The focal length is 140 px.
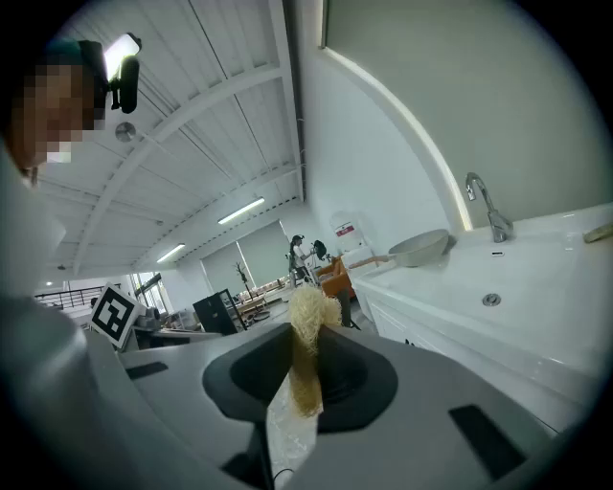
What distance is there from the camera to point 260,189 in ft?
9.872

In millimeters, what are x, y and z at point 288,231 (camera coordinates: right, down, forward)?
(-462, -578, 4201)

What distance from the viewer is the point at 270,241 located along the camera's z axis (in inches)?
165.96

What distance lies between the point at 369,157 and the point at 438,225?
0.661 m

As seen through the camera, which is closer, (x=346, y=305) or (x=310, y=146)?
(x=346, y=305)

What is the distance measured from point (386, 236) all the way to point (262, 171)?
2.559 m

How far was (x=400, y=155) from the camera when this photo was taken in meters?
0.628

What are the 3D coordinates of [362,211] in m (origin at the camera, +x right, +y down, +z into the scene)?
(0.585, -0.403, 1.381)

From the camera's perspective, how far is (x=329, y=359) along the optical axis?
0.082 meters

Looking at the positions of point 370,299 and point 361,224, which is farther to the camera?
point 361,224

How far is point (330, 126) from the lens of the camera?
112.4cm

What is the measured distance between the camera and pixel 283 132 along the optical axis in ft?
6.153

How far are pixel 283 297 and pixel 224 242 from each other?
240.3 cm

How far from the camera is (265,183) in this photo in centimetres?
273.4

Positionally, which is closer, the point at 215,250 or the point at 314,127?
the point at 314,127

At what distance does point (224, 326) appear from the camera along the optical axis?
2211mm

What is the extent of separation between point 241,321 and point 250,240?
2508 millimetres

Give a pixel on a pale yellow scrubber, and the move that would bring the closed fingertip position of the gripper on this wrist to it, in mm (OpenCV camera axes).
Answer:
[307,315], offset (9, -9, -12)
